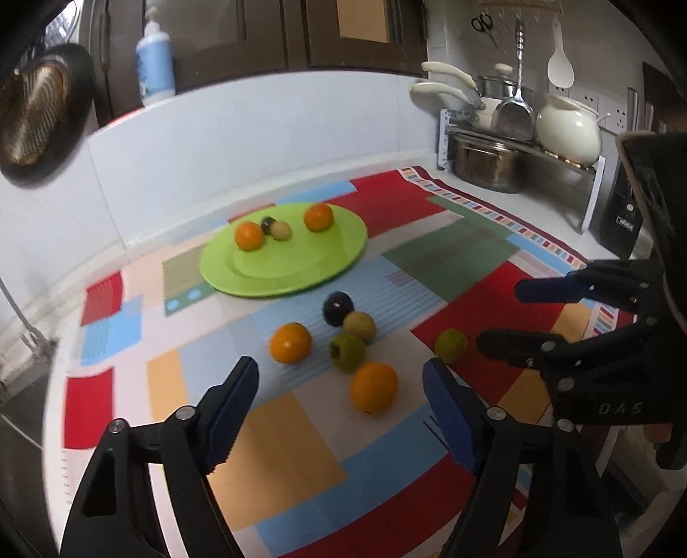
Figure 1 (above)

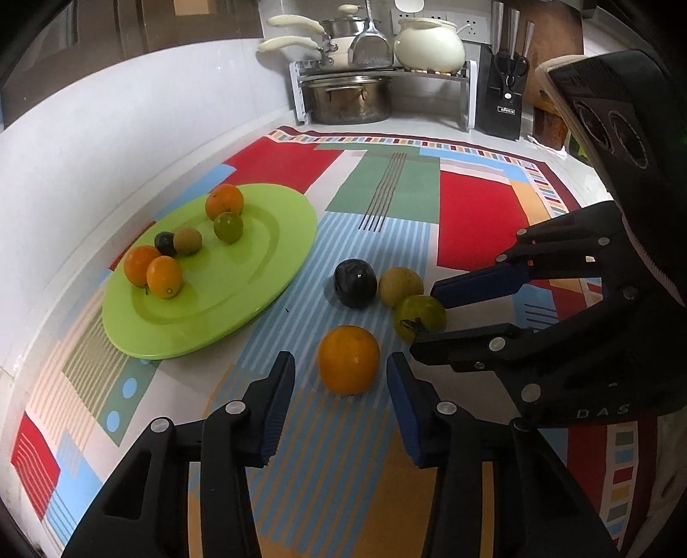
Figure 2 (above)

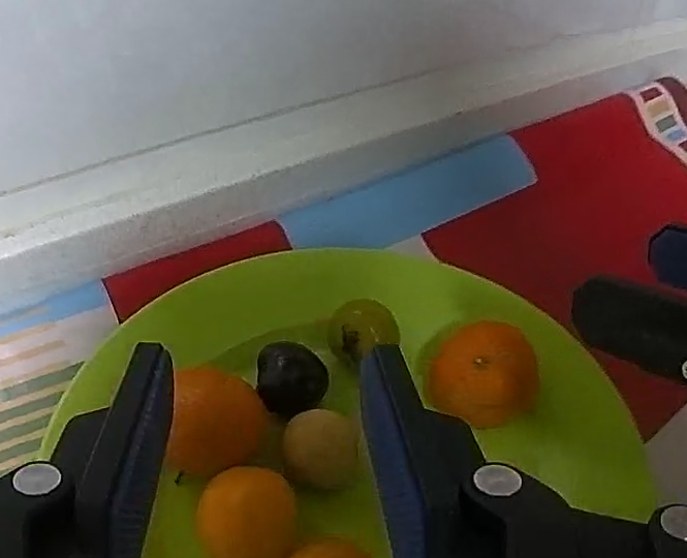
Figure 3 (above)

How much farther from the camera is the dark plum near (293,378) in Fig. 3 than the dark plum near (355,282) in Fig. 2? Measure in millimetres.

73

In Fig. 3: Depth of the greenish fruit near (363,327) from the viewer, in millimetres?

245

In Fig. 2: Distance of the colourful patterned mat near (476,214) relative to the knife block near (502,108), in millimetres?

412

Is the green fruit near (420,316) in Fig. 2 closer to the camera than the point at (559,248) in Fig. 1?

yes

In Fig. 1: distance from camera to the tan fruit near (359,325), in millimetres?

209

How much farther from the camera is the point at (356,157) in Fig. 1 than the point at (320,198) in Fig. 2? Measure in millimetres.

220

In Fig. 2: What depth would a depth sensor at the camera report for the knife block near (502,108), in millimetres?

381

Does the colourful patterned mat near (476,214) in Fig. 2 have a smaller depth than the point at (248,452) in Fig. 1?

no

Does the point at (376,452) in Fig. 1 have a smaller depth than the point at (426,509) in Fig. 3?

no

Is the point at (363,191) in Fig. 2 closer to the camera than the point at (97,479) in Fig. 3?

no

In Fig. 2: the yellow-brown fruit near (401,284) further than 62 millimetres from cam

yes

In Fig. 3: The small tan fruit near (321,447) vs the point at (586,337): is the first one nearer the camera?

no

